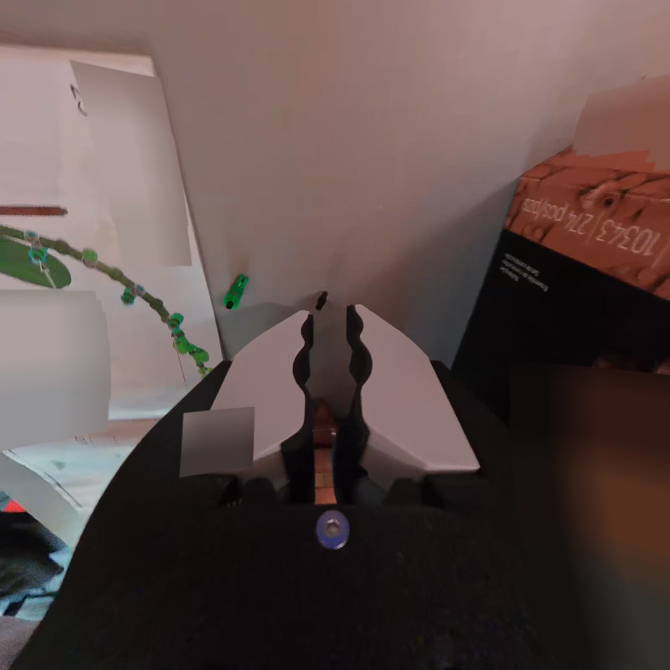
[request] The surface at [171, 443] closer than the surface at [242, 32]? Reply YES or NO.
[reply] YES
[request] From the camera's point of view, which is nearer: the surface at [332, 12] or the surface at [342, 327]?
[reply] The surface at [332, 12]
[request] Range to the surface at [479, 356]?
[reply] 167 mm
[request] Say the depth of the surface at [343, 84].
[reply] 111 mm
[request] What depth does the camera see the surface at [548, 97] at?
[reply] 117 mm
